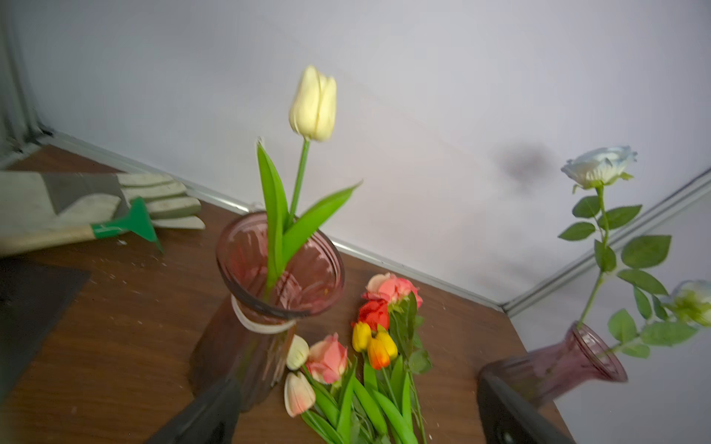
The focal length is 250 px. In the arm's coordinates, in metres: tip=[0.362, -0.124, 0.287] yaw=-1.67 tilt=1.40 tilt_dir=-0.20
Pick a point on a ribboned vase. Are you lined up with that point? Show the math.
Ribboned vase: at (248, 348)
Where the gripper would land, going straight down: below the image
Gap right in the image ≈ -0.029 m
Gap up in the image ≈ 0.077 m
Image right, in the arm's axes = (cos(yaw), sin(yaw)) = (cos(-1.67), sin(-1.67)) = (-0.099, -0.995)
Image up, in the arm's axes = (-sin(yaw), cos(yaw)) = (0.995, -0.099)
Move = gap right × image right + gap up × image up = -0.029 × (-0.099, -0.995) + 0.077 × (0.995, -0.099) = (0.079, 0.021) m
New position = tip + move = (0.362, -0.124) + (0.079, 0.021) = (0.441, -0.103) m
Distance to move = √(0.079² + 0.021²) = 0.082 m
Lined up (within 0.02 m)? 0.082 ≥ 0.02, so no
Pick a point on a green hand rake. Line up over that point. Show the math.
Green hand rake: at (134, 224)
Where the gripper would land, going straight down: below the image
Gap right in the image ≈ -0.214 m
Gap up in the image ≈ 0.236 m
Image right, in the arm's axes = (cos(yaw), sin(yaw)) = (cos(-1.67), sin(-1.67)) = (-0.099, -0.995)
Image up, in the arm's axes = (-sin(yaw), cos(yaw)) = (0.995, -0.099)
Move = gap right × image right + gap up × image up = -0.214 × (-0.099, -0.995) + 0.236 × (0.995, -0.099) = (0.256, 0.190) m
New position = tip + move = (0.362, -0.124) + (0.256, 0.190) = (0.618, 0.066) m
Distance to move = √(0.256² + 0.190²) = 0.319 m
Lined up before the move (within 0.02 m)? 0.319 ≥ 0.02, so no
